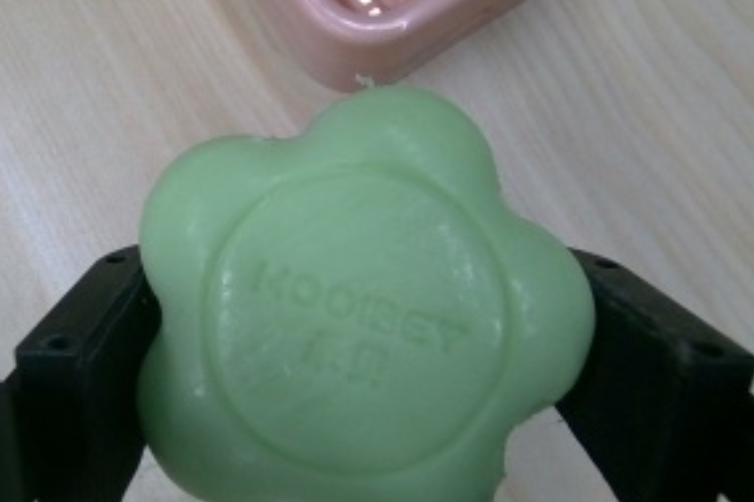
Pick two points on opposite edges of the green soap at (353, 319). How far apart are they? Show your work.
Real size ≈ 5.6 cm
Edge pixels: (164, 316), (594, 323)
Size in pixels = √((594 − 164)² + (323 − 316)²) = 430 px
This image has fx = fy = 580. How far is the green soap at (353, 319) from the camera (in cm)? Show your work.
Distance = focal length × real size ÷ size in pixels = 580 × 5.6 ÷ 430 = 7.6 cm
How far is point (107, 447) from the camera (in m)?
0.070
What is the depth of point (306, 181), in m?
0.072
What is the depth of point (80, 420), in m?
0.065
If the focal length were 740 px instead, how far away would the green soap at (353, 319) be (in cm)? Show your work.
Distance = focal length × real size ÷ size in pixels = 740 × 5.6 ÷ 430 = 9.6 cm
